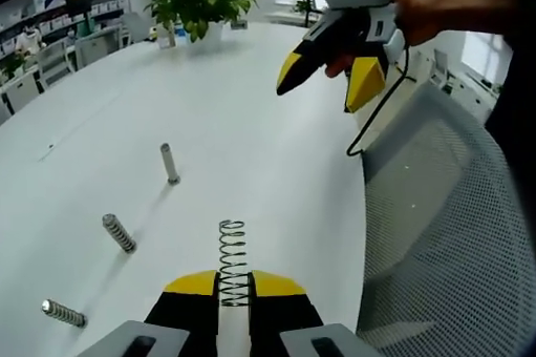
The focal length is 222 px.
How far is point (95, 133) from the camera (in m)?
0.379
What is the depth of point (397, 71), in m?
3.544
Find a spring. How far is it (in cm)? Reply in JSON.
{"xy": [234, 256], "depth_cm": 21.1}
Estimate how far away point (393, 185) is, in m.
0.256
